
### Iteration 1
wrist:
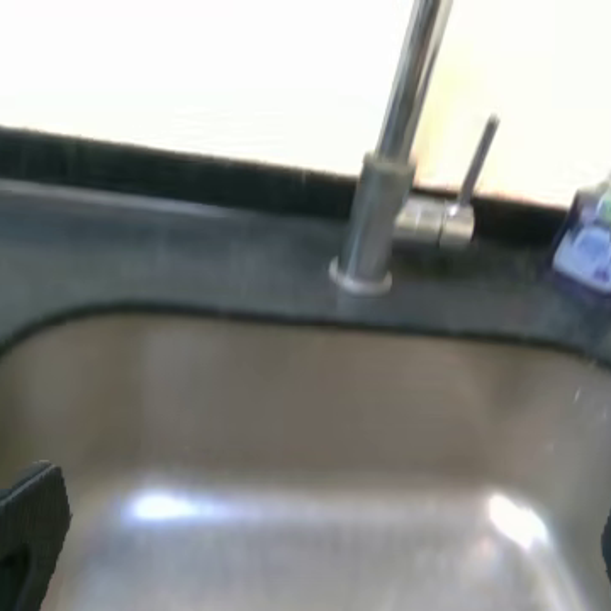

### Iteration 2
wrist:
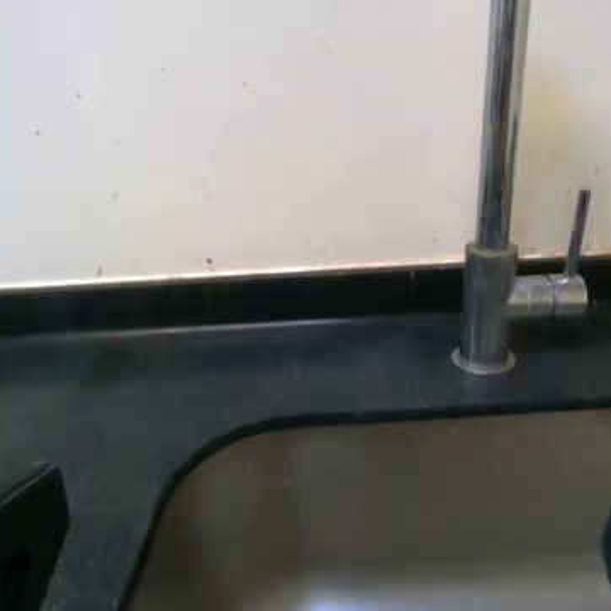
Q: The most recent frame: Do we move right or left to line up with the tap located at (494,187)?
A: Right.
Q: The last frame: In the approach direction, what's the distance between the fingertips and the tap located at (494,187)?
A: 300 millimetres.
